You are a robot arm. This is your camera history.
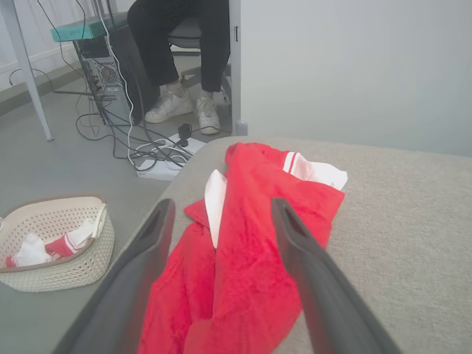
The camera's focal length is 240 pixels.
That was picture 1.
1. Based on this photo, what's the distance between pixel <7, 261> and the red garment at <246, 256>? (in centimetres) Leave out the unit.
75.3
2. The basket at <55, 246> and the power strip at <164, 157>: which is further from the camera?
power strip
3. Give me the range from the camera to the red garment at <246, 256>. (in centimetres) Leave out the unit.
20.0
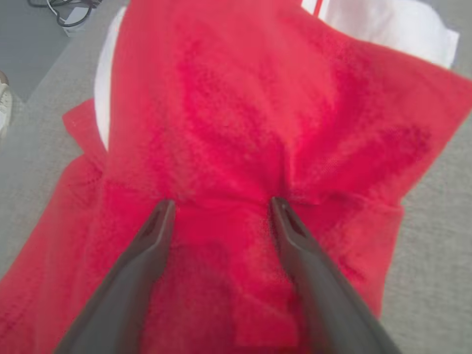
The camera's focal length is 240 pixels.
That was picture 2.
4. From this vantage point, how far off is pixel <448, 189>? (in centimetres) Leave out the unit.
12.7
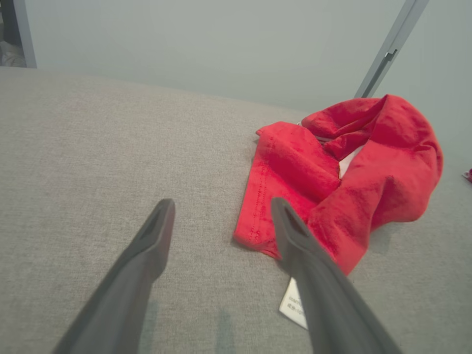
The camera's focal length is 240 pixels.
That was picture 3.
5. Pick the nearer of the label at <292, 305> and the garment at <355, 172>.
label
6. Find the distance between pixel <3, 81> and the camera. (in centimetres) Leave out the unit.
28.9
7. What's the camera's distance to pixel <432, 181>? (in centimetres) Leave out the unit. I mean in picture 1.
34.6
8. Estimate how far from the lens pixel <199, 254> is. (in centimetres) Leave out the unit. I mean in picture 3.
17.0
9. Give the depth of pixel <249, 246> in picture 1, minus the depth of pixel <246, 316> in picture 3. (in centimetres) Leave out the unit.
5.5
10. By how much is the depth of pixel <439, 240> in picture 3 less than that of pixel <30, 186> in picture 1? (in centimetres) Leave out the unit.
73.3
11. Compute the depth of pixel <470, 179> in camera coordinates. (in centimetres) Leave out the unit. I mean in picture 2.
13.0
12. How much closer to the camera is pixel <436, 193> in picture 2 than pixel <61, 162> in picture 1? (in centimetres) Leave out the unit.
100.5
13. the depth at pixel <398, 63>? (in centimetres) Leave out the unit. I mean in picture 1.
55.7
